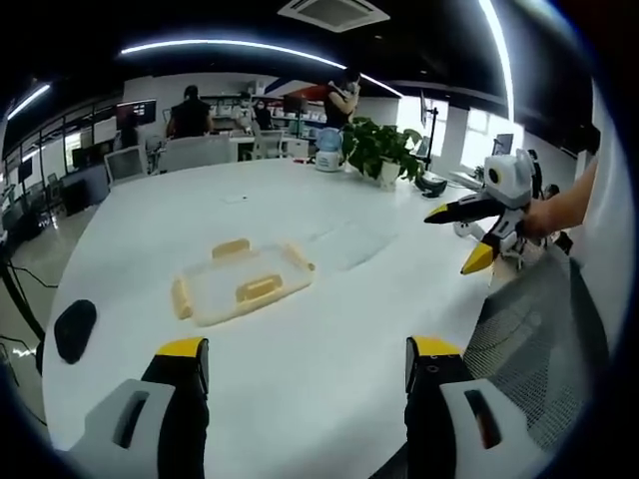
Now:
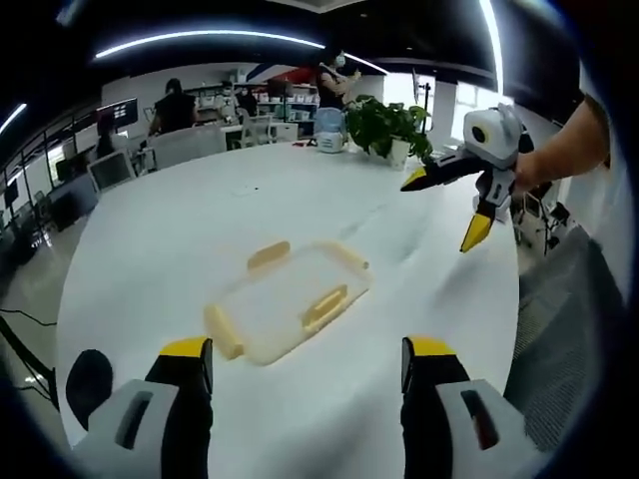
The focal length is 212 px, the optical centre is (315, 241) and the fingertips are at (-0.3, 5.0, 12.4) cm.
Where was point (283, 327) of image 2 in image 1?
[226, 303]
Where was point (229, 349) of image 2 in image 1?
[181, 311]
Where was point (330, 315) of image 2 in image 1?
[264, 298]
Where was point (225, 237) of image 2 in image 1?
[205, 233]
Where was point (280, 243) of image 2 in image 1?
[240, 240]
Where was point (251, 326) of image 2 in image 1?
[203, 299]
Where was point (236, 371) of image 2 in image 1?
[184, 328]
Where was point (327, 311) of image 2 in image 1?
[262, 294]
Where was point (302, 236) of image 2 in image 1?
[266, 237]
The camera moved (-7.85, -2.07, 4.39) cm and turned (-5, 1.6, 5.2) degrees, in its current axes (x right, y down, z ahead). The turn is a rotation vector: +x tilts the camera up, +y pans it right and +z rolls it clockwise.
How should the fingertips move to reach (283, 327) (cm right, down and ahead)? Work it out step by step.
In image 1: (226, 303)
Lens distortion: too large to triangulate
Depth: about 19.8 cm
Right of the camera: about -3.3 cm
Down from the camera: about 8.6 cm
Offset = (right, down, depth) - fingertips = (-3.3, 8.6, 19.8) - (-0.3, 5.0, 12.4) = (-3.0, 3.6, 7.4) cm
Would closing now pinch that exact spot? no
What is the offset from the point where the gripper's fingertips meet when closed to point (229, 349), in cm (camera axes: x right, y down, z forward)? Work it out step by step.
In image 1: (181, 311)
Lens distortion: too large to triangulate
Depth: about 16.3 cm
Right of the camera: about -7.9 cm
Down from the camera: about 9.9 cm
Offset = (right, down, depth) - fingertips = (-7.9, 9.9, 16.3) - (-0.3, 5.0, 12.4) = (-7.6, 4.9, 3.9) cm
Would closing now pinch that exact spot? no
